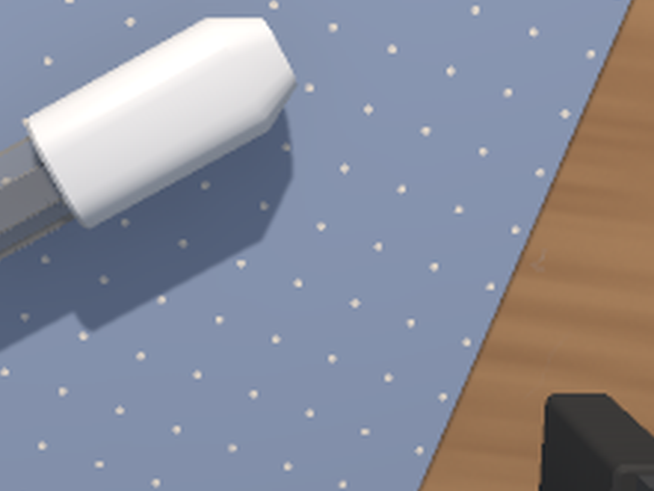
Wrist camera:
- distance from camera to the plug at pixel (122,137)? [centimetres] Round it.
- ~15 cm.
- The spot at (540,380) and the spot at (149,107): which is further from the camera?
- The spot at (540,380).
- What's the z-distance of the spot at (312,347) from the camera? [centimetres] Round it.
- ~18 cm.
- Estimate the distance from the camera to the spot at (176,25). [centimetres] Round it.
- ~16 cm.
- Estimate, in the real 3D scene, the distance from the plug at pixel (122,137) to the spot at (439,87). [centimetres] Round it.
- ~5 cm.
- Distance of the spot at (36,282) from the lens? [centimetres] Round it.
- ~17 cm.
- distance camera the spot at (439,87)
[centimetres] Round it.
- ~17 cm.
